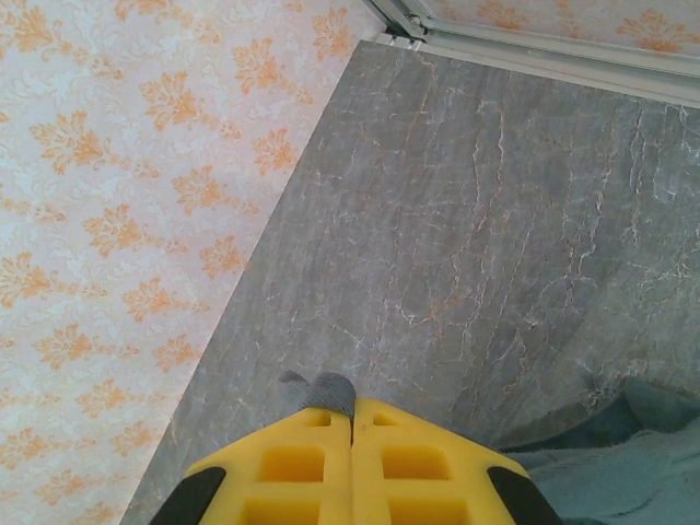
> Please determine whether the surface at column 126, row 187 is closer to the camera than the surface at column 323, row 433.
[A] No
[B] Yes
[A]
> what depth is the surface at column 205, row 133 at
[A] 43.6 cm
[B] 65.2 cm
[C] 97.6 cm
[D] 145.9 cm
[A]
> Could you work out the distance between the surface at column 126, row 187 and the surface at column 430, row 299?
[A] 10.5 cm
[B] 18.1 cm
[C] 31.0 cm
[D] 53.3 cm
[C]
> What is the depth value of the surface at column 236, row 259?
[A] 12.4 cm
[B] 53.2 cm
[C] 20.1 cm
[D] 32.7 cm
[B]
> What is the distance between the surface at column 323, row 433 and the surface at column 205, row 133, measured point to point?
[A] 23.2 cm
[B] 7.1 cm
[C] 12.8 cm
[D] 42.2 cm
[D]
> So how far away from us is the surface at column 523, row 252 in this picture?
[A] 63.4 cm
[B] 8.0 cm
[C] 31.7 cm
[D] 15.9 cm
[C]
> Compute the norm of the vector from the surface at column 236, row 259 to the surface at column 195, row 458.
[A] 25.4 cm
[B] 13.5 cm
[C] 3.9 cm
[D] 7.2 cm
[A]
> Estimate the distance between the camera and the surface at column 195, row 458.
[A] 76.5 cm
[B] 52.9 cm
[B]
